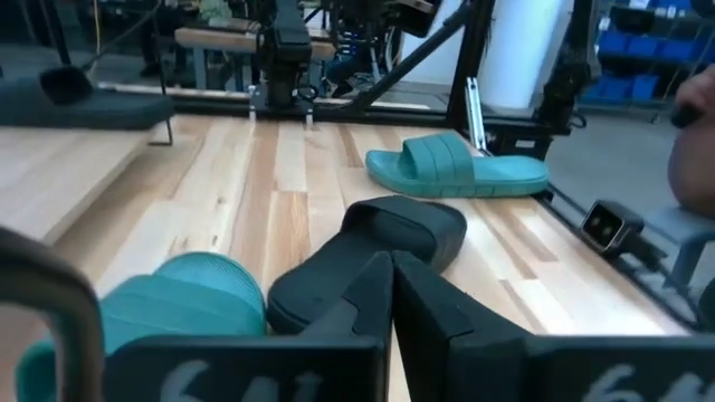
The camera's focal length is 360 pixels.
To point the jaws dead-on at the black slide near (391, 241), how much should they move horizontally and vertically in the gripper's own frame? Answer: Right 0.018 m, down 0.090 m
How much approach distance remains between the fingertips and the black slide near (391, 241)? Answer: 0.205 m
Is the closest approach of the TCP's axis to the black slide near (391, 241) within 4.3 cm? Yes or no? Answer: No
